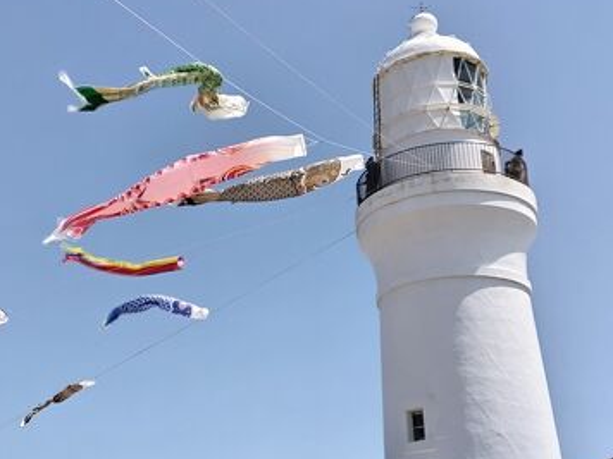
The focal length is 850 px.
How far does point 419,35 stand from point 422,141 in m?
2.98

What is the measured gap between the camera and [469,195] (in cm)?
1598

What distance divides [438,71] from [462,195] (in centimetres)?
303

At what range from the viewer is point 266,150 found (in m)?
10.6

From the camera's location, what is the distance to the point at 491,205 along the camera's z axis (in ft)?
53.1

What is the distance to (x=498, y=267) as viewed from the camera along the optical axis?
16.2 meters

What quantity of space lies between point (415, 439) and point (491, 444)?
1386 mm

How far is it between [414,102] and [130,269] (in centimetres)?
841

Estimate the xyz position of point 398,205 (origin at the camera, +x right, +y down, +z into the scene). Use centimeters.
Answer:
(172, -46, 1635)

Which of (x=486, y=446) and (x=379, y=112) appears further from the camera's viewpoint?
(x=379, y=112)

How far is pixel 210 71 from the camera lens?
10.2 m

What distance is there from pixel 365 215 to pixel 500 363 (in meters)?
3.77

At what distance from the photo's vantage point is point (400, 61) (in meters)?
17.9

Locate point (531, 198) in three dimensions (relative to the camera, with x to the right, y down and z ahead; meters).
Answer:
(4.30, -0.60, 16.93)

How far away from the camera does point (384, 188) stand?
54.5 ft

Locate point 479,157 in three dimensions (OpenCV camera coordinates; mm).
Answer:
(3299, -1398, 16794)

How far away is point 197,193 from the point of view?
34.0ft

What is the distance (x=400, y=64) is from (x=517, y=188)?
3586 millimetres

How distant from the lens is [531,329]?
16405mm
